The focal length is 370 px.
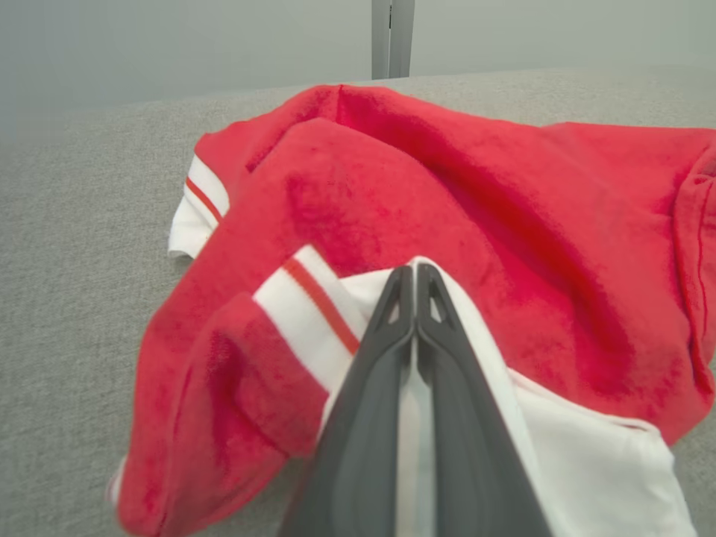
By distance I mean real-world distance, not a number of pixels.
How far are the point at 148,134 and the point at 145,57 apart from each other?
0.368 meters

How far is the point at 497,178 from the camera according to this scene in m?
0.148

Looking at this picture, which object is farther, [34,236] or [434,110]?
[34,236]

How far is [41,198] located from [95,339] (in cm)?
11.8

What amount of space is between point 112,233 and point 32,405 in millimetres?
87

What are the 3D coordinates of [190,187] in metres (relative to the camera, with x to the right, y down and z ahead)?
(-0.081, -0.040, 0.184)

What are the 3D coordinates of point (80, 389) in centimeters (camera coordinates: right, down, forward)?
(-10.1, 4.4, 14.2)

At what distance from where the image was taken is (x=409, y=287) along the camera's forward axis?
0.091 m

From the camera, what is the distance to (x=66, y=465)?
12.6cm

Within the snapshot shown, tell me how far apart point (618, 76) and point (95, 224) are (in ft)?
1.683

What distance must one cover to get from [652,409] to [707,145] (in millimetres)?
185

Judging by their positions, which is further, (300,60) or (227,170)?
(300,60)

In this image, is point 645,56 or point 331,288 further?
point 645,56

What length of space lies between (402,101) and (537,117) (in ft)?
0.536

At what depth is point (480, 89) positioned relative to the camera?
330 mm

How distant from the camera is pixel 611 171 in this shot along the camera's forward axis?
0.186 metres

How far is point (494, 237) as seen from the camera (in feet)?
0.502

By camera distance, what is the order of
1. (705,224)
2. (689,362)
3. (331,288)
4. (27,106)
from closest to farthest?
(331,288) → (689,362) → (705,224) → (27,106)

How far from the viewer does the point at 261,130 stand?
0.577ft

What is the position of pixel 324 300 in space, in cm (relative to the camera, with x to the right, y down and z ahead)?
(-0.8, 0.8, 9.7)

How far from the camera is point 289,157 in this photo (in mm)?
129

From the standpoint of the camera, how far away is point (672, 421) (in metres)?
0.118

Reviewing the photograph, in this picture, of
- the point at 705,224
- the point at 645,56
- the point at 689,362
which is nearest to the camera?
the point at 689,362
